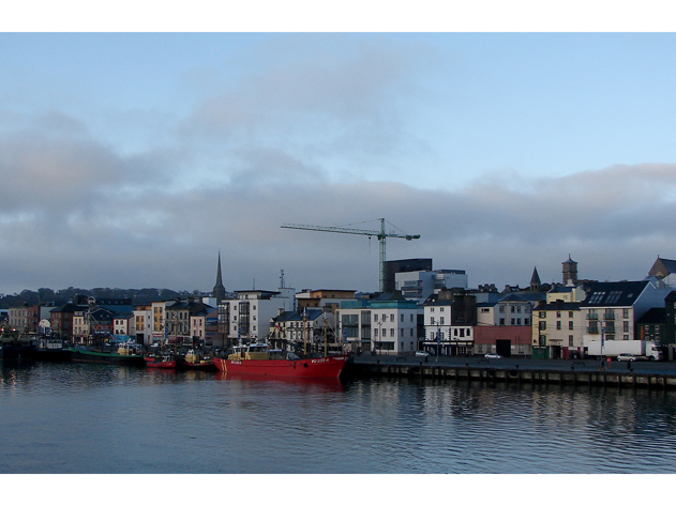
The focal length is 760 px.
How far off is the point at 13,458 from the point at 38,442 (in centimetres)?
457

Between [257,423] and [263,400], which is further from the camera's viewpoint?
[263,400]

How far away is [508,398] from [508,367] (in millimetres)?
18109

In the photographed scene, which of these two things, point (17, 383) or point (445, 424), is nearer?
point (445, 424)

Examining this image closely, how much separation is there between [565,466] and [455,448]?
251 inches

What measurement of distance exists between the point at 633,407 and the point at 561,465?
2270 cm

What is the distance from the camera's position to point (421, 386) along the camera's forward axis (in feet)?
243

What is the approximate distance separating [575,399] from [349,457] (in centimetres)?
2876

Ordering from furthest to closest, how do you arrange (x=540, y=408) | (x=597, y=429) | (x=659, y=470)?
(x=540, y=408)
(x=597, y=429)
(x=659, y=470)

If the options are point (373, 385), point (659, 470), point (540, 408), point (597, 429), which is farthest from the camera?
point (373, 385)

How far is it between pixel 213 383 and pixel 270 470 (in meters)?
44.1

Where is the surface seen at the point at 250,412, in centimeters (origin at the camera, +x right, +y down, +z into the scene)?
(-633, 1149, 5452)

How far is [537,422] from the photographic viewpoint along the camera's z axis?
4877cm

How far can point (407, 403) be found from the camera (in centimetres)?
6000

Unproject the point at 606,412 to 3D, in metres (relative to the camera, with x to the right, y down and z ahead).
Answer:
(18.76, 11.15, 53.19)

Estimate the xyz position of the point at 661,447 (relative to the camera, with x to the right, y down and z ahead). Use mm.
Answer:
(17076, 10298, 40259)

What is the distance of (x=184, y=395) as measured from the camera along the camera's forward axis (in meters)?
66.9

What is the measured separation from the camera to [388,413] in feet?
178

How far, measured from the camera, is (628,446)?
40.6m

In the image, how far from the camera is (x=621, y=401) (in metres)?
59.2

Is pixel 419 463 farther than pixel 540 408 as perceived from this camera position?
No

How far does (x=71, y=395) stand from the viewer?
221ft

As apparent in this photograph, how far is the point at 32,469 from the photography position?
3624 cm
